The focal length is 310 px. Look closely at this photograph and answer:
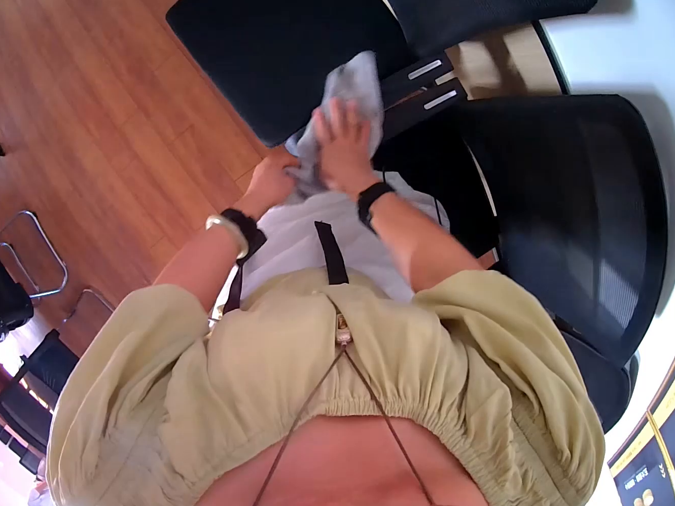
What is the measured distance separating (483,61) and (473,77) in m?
0.11

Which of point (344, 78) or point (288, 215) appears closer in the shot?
point (344, 78)

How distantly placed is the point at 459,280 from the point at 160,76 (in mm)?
1313

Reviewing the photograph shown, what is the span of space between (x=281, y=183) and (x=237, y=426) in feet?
1.25

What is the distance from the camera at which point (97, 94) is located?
0.96 m

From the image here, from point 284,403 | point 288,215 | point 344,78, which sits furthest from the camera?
point 288,215

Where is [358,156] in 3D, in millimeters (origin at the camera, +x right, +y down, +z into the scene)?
(37, -160, 502)

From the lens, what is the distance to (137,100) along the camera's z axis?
99.7cm

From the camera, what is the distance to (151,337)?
208 mm

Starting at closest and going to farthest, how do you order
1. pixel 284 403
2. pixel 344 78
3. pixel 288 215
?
1. pixel 284 403
2. pixel 344 78
3. pixel 288 215

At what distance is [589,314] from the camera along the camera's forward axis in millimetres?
525

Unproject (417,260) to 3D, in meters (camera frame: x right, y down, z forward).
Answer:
(0.095, 0.008, 0.362)

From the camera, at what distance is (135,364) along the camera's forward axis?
17.1cm

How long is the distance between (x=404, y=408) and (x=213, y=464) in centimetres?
12.2

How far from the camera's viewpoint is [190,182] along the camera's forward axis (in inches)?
44.81

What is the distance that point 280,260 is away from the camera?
560 millimetres

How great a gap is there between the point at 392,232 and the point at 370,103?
25.5cm

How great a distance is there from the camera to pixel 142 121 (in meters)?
1.03

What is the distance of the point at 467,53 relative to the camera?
601 millimetres

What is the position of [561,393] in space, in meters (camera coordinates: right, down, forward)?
(0.150, 0.089, 0.148)

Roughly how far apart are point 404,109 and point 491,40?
0.28 meters
